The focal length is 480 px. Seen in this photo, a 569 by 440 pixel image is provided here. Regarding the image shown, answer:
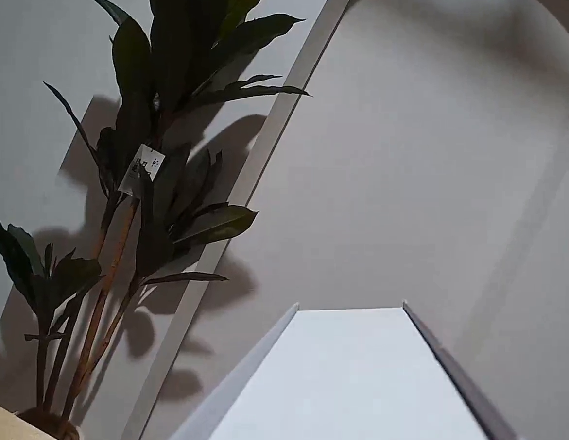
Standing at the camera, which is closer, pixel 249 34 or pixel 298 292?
pixel 249 34

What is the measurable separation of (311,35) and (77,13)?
2.766 feet

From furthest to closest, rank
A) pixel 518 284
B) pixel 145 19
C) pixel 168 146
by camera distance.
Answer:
pixel 145 19 > pixel 168 146 > pixel 518 284

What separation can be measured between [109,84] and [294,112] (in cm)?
54.2

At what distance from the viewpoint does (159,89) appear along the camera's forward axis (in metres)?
1.171

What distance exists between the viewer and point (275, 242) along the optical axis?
150.6 centimetres

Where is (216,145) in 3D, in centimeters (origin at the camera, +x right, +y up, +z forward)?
(-18.8, 20.7, 134.7)

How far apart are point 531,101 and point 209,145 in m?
0.985

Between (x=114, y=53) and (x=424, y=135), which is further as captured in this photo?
(x=424, y=135)

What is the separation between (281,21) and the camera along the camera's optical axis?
1107 millimetres

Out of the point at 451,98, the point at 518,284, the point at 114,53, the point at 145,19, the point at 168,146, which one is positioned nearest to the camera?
the point at 114,53

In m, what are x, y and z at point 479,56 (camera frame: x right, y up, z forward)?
(0.599, 0.529, 1.451)

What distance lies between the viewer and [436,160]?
144.2 cm

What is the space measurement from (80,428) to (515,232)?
4.714ft

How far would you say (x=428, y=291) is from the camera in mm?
1408

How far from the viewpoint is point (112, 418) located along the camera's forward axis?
4.447 feet

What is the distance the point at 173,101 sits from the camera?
46.89 inches

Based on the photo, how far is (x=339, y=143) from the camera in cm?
149.6

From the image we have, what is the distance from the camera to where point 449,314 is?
1389 millimetres

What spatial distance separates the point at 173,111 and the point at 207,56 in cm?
16.2

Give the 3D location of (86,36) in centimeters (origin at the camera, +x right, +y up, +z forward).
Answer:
(-65.9, 61.2, 163.4)

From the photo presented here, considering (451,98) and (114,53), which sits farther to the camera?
(451,98)

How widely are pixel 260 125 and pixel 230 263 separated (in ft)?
1.466
